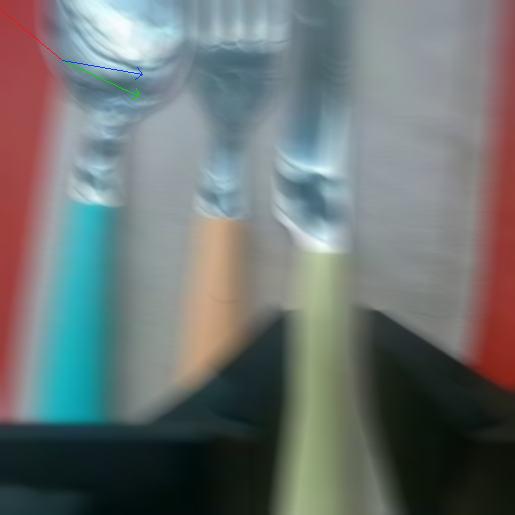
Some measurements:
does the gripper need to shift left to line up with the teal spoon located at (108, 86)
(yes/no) Yes
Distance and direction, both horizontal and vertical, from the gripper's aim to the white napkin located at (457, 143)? 35 millimetres right, 41 millimetres up
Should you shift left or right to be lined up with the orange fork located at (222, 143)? Left
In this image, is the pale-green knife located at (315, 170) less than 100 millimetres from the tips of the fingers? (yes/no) Yes
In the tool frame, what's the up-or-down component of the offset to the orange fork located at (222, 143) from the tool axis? 40 millimetres up
